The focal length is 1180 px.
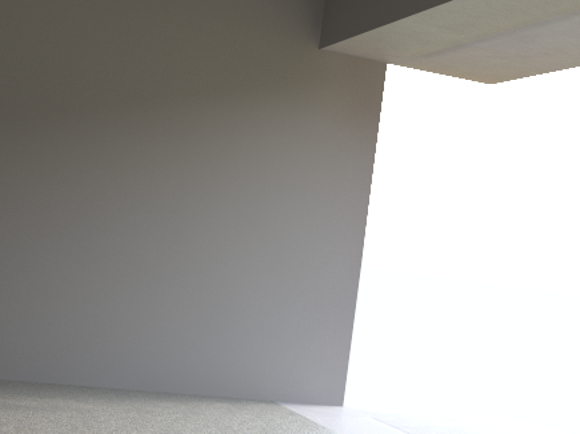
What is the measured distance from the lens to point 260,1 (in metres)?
7.66

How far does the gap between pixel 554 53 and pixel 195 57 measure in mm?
2234

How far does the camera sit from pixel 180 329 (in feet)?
24.6

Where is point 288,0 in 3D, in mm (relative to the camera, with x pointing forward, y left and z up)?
(7716, 3, 1390)

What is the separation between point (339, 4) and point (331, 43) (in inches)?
9.6

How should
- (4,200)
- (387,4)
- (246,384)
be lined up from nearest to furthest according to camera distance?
(387,4) < (4,200) < (246,384)

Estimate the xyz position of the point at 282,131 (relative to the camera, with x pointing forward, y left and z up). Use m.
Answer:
(7.71, 0.05, 0.55)

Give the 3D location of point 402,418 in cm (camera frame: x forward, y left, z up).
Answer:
(757, -72, -131)

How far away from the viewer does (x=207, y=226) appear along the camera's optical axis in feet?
24.8

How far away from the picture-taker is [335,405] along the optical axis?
784 cm

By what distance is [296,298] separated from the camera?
7.75 meters

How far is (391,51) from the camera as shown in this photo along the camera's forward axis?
7.47 meters

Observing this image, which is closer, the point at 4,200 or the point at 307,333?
the point at 4,200

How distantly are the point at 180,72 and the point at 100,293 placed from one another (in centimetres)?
146

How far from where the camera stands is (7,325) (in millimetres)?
7185

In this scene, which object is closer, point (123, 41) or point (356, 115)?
point (123, 41)

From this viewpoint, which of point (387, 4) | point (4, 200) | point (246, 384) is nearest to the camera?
point (387, 4)

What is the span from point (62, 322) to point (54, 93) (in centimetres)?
138

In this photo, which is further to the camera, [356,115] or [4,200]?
[356,115]

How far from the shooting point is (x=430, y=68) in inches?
310

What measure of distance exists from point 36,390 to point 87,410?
666 mm

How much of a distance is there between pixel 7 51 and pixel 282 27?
5.60 ft

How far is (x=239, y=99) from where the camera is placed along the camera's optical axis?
7.62 m
